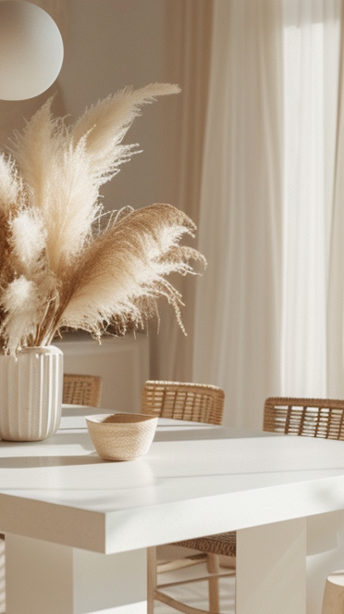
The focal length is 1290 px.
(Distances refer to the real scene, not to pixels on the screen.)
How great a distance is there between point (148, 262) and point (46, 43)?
571mm

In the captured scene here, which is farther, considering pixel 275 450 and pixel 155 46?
pixel 155 46

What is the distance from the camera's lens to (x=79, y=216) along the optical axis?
298 centimetres

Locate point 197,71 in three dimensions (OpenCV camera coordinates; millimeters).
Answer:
(111, -1025, 5666)

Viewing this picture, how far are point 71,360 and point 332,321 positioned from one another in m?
1.26

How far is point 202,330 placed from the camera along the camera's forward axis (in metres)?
5.67

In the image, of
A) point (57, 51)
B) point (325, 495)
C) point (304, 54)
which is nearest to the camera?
point (325, 495)

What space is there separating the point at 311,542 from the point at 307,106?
2.74 meters

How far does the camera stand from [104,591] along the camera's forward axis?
247 centimetres

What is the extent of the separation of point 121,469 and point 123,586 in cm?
27

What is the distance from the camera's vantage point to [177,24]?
572cm

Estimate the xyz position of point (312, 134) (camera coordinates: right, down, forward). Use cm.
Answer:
(57, -70, 529)

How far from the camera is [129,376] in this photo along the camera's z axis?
5957 millimetres

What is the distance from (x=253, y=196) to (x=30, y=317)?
2.66 metres

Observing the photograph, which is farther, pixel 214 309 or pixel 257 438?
pixel 214 309

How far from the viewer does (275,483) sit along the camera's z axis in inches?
97.2

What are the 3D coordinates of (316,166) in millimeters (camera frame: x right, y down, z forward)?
(589, -571, 5279)

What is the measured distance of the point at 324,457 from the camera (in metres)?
2.84

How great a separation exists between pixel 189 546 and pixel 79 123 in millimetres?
1233

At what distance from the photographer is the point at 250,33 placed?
546cm

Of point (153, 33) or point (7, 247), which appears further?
point (153, 33)

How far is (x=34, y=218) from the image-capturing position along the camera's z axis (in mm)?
2970

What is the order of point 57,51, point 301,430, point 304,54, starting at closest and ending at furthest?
point 57,51 < point 301,430 < point 304,54
